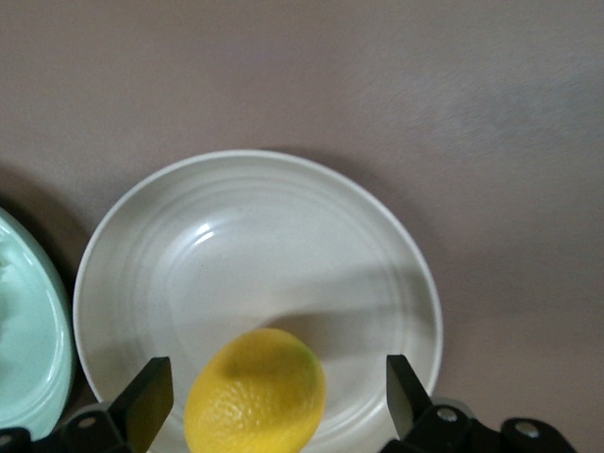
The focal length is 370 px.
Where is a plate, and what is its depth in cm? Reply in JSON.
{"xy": [255, 245], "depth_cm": 20.2}
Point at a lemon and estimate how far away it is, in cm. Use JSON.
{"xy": [255, 401], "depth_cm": 15.7}
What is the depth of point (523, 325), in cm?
20.3
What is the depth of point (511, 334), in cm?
20.5
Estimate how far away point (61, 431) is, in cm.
10.0
